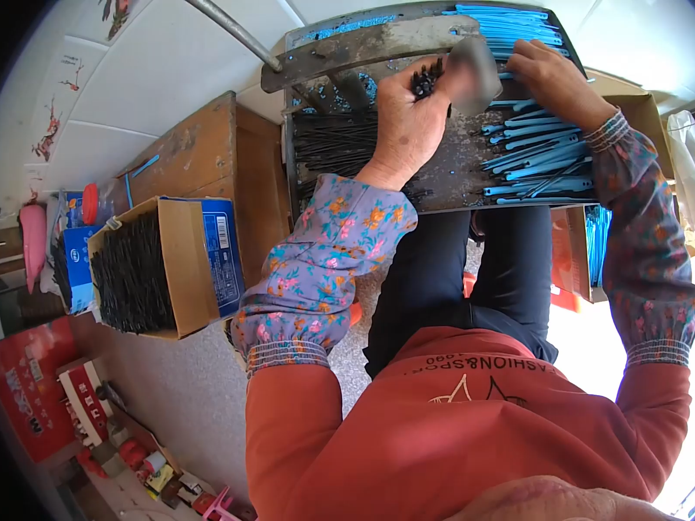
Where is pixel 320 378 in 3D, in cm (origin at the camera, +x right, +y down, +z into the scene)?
(-2.6, 10.6, 22.4)

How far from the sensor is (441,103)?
174 millimetres

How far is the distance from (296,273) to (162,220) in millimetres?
197

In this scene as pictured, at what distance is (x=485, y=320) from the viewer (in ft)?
1.217

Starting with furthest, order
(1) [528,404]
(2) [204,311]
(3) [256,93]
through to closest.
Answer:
1. (3) [256,93]
2. (2) [204,311]
3. (1) [528,404]

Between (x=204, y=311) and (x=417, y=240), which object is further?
(x=417, y=240)

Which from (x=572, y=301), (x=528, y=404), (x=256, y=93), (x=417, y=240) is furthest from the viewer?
(x=572, y=301)

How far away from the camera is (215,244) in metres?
0.379

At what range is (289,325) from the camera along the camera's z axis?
0.238m

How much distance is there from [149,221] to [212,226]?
104mm

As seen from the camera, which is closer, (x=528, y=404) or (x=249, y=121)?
(x=528, y=404)

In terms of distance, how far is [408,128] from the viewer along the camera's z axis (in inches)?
7.33

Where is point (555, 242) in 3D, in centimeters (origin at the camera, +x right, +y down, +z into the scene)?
(47.3, -4.4, 47.3)

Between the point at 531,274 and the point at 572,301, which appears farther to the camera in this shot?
the point at 572,301

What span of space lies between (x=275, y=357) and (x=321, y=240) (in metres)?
0.113

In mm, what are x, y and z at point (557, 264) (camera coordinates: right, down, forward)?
(484, 8, 477)

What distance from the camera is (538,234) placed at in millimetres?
338

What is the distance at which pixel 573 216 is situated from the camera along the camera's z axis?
1.226 feet

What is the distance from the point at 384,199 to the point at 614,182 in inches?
9.40

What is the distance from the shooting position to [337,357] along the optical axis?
109.3cm

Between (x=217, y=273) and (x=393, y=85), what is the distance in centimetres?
35.1

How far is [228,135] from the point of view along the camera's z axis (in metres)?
0.414

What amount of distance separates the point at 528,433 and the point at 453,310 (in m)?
0.279
